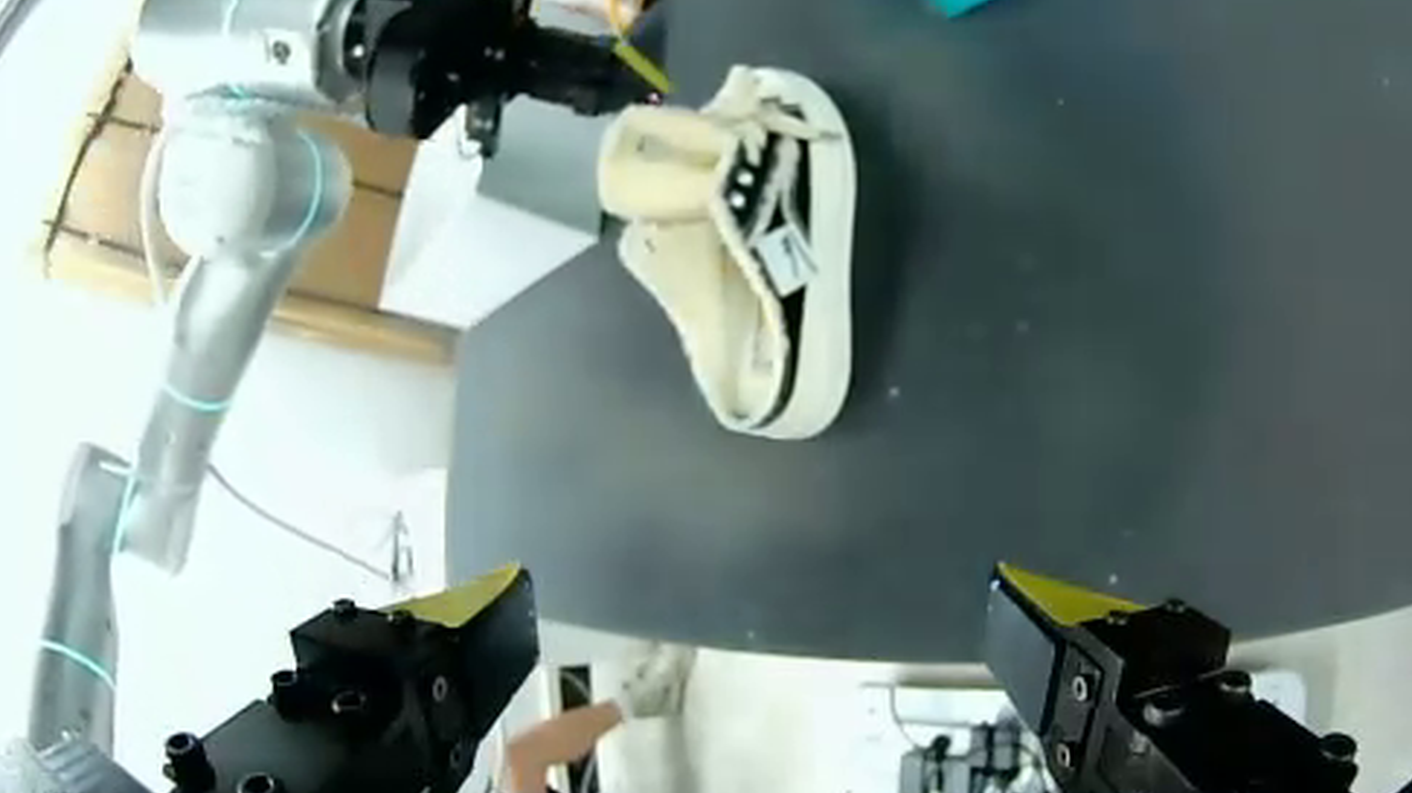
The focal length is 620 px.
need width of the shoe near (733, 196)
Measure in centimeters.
14

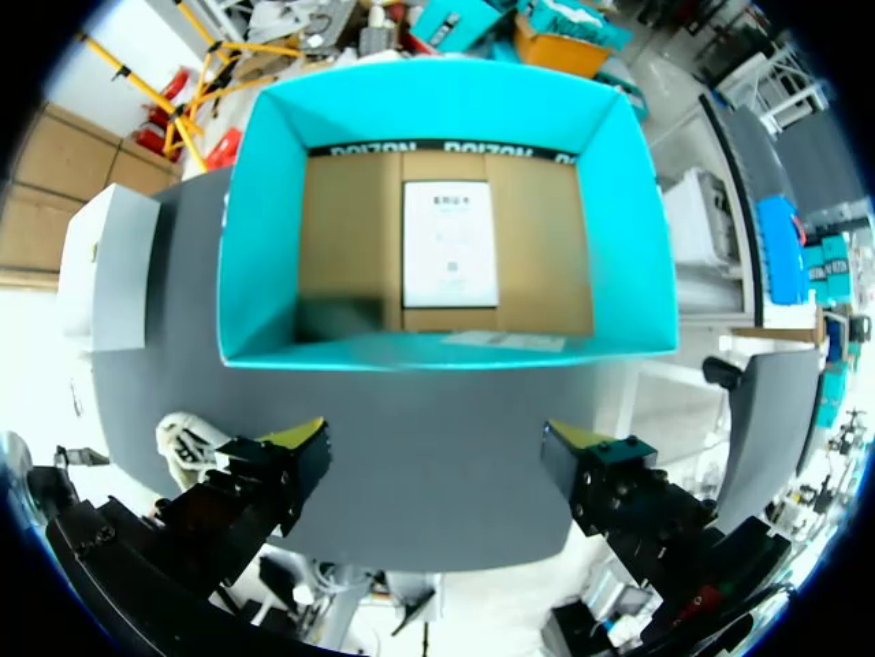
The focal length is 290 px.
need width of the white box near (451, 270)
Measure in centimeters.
11

